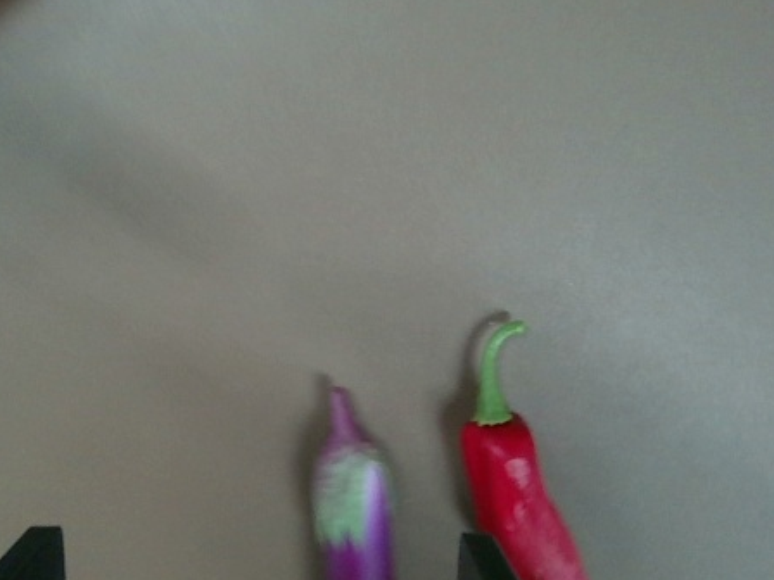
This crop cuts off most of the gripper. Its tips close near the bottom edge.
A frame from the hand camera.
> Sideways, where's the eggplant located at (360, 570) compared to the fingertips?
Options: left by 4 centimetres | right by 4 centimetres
right by 4 centimetres
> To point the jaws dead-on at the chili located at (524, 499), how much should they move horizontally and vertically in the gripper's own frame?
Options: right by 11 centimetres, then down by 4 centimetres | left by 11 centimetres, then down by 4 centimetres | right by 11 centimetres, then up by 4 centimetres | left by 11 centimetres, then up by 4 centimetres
right by 11 centimetres, then down by 4 centimetres
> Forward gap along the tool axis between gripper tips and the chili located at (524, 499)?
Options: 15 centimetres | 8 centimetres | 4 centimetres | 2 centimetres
15 centimetres
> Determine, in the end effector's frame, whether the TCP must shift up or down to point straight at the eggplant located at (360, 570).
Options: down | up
down
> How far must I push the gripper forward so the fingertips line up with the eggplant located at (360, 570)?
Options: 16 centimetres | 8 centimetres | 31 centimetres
16 centimetres
